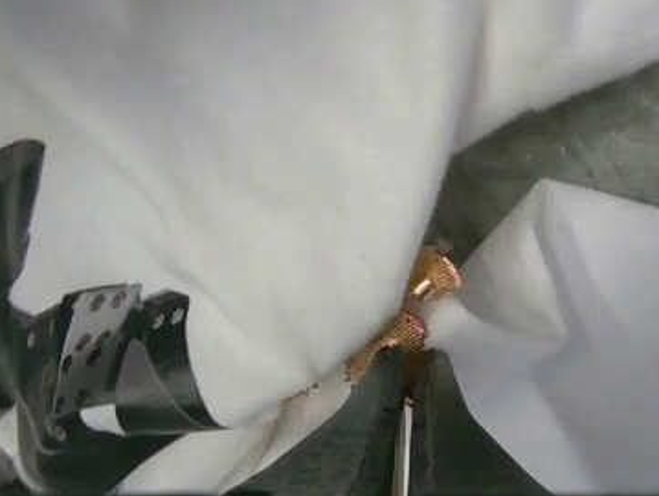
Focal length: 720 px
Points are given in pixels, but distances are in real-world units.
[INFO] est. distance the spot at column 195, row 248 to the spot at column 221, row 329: 2.0 cm
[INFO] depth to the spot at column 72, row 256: 19.3 cm
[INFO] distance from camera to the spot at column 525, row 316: 17.1 cm
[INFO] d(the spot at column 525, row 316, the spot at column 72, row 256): 11.5 cm
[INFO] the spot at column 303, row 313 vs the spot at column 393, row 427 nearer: the spot at column 393, row 427
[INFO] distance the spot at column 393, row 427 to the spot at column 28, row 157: 14.1 cm
